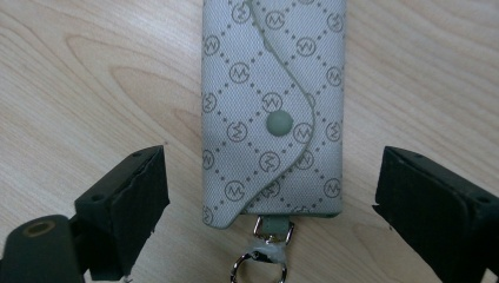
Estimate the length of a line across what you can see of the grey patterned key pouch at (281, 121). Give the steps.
True span ≈ 6.0 cm
Endpoints: (203, 121), (341, 121)
Apparent span = 341 − 203 = 138 px
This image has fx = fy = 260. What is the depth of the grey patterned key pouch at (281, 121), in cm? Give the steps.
Distance = focal length × true span ÷ apparent span = 260 × 6.0 ÷ 138 = 11.3 cm
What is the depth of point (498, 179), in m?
0.130
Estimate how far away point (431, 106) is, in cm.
13.0
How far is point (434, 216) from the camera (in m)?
0.067
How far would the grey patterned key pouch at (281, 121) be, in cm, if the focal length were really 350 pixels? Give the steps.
Distance = focal length × true span ÷ apparent span = 350 × 6.0 ÷ 138 = 15.2 cm
